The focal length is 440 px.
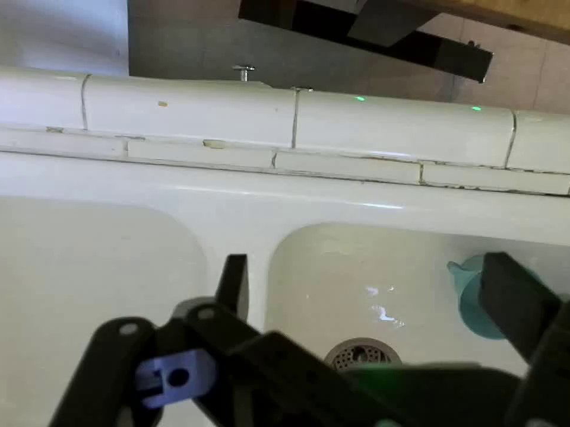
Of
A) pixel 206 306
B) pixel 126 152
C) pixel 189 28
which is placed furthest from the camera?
pixel 189 28

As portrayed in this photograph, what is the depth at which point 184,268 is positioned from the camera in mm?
564

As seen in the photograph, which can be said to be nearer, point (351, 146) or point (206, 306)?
point (206, 306)

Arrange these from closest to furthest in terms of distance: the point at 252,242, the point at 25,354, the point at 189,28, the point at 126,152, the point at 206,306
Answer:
the point at 206,306
the point at 126,152
the point at 252,242
the point at 189,28
the point at 25,354

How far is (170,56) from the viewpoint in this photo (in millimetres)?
568

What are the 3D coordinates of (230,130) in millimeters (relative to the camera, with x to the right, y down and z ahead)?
(-40, -60, 315)

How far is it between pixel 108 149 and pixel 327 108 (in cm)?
16.8

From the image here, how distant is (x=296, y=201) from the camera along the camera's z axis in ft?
1.089

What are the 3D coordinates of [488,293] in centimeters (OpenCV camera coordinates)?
(7.2, 2.8, 15.4)

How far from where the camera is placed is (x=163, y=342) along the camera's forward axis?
0.112 m

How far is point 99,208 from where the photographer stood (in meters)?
0.547

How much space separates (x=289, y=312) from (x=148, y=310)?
19.0 centimetres

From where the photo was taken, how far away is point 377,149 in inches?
12.32

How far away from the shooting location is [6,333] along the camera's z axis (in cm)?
59.9

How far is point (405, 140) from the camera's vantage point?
1.017 feet

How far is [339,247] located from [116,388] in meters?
0.468

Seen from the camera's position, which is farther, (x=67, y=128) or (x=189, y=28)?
(x=189, y=28)

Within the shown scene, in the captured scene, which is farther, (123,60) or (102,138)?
(123,60)

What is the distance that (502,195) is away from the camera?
320 mm

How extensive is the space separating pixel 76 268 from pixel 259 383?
555 mm

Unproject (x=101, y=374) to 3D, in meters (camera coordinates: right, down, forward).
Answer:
(-0.039, 0.034, 0.092)

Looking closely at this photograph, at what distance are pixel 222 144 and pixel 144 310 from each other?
348 millimetres

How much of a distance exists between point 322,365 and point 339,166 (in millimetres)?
244
